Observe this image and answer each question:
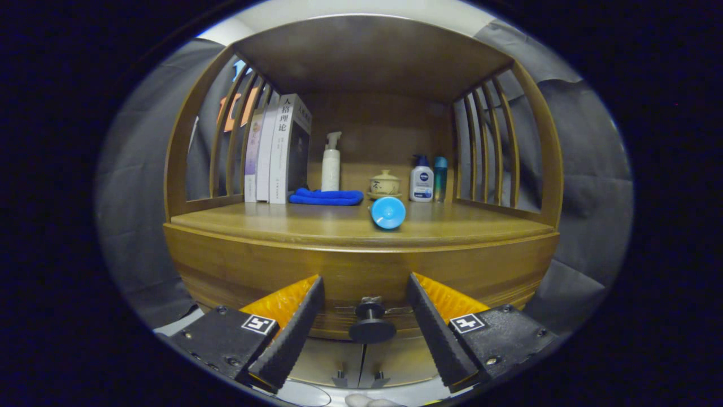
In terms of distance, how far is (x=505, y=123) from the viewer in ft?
0.793

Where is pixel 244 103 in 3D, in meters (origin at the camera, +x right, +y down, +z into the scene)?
(-0.259, -0.250, 0.255)

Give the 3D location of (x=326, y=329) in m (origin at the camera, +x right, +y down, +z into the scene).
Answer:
(-0.043, 0.149, 0.145)

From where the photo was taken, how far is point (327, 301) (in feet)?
0.459

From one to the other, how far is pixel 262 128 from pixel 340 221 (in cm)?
30.3

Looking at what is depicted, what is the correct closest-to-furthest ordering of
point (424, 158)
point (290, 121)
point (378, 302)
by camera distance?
point (378, 302), point (290, 121), point (424, 158)

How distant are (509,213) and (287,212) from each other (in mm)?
372

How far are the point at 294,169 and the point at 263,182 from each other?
7.7 centimetres

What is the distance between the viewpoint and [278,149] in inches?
12.32

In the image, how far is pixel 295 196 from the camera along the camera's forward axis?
13.15 inches

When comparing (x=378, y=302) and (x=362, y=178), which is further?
(x=362, y=178)

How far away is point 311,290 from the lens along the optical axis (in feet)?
0.371

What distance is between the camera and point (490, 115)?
28.0 cm

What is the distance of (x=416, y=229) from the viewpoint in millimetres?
175

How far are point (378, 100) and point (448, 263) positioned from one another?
1.719 feet

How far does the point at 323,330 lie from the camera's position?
0.146 metres

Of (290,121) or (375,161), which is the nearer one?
(290,121)

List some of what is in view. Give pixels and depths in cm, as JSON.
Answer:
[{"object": "countertop", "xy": [316, 226], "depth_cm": 17.5}, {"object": "blue cup", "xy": [388, 213], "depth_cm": 17.2}, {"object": "drawer", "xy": [361, 282], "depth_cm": 13.8}]
